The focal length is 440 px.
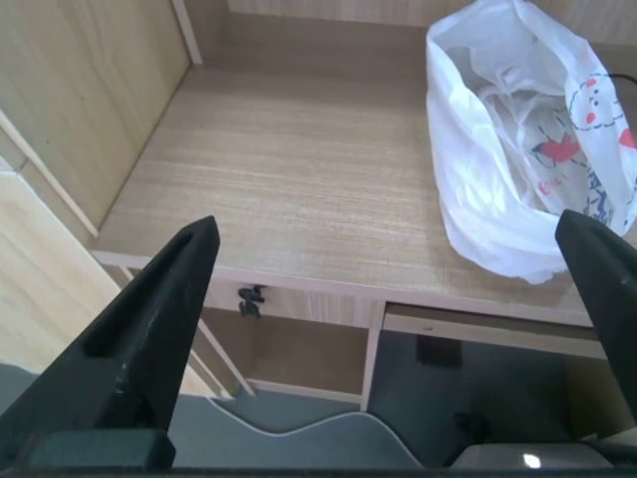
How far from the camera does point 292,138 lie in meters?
0.541

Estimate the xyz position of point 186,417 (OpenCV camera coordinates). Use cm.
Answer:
(-30.6, 41.6, 102.9)

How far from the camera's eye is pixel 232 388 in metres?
1.014

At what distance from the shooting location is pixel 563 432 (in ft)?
3.130

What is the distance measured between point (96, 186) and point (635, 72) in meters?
0.722

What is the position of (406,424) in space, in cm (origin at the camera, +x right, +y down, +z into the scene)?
(20.3, 42.6, 98.9)

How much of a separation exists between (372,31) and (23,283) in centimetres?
59.8

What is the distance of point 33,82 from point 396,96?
40.2 centimetres

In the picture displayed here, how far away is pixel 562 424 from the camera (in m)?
0.964

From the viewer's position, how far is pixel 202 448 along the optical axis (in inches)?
38.83

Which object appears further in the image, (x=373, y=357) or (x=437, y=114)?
(x=373, y=357)

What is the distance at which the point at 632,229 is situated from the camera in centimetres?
45.8

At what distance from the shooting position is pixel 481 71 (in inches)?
22.14

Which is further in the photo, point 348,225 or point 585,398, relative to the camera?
point 585,398

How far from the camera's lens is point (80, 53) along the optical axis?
1.377 ft

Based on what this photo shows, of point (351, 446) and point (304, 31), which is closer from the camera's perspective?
point (304, 31)

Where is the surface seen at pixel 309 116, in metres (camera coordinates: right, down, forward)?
(-0.011, -0.157, 0.564)

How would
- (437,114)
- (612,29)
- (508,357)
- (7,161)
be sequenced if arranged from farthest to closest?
(508,357), (612,29), (437,114), (7,161)

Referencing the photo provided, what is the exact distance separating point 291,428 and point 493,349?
0.532 meters

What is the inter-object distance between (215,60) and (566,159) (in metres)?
0.484

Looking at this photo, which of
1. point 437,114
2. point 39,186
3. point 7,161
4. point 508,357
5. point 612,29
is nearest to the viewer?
point 7,161

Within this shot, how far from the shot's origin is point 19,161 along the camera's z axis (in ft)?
1.239

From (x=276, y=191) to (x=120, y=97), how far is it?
19.5cm
